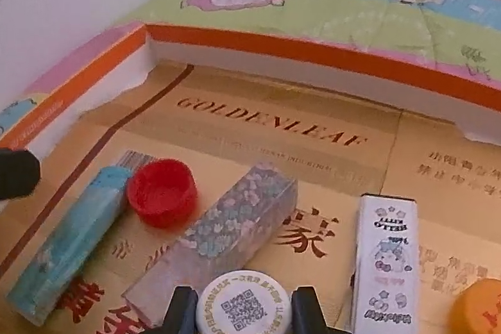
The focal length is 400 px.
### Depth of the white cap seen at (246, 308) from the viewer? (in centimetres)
11.5 cm

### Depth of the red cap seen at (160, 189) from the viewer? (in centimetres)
17.7 cm

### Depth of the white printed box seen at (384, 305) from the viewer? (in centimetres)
12.9 cm

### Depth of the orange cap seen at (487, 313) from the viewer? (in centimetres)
12.1 cm

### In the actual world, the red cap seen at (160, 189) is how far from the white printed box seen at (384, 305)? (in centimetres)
10.8 cm

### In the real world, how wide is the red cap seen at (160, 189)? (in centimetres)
3.0 cm

